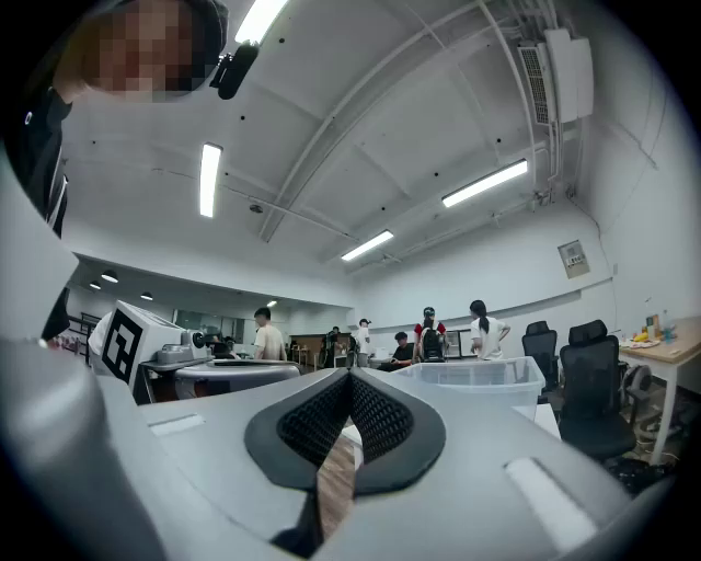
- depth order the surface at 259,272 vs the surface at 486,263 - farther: The surface at 259,272.
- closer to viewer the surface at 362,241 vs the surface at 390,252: The surface at 362,241.
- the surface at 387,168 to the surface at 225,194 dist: 9.0 feet.
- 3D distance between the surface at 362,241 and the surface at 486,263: 8.0 feet.
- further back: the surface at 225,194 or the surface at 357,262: The surface at 357,262.
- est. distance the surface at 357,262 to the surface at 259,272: 8.5 feet.
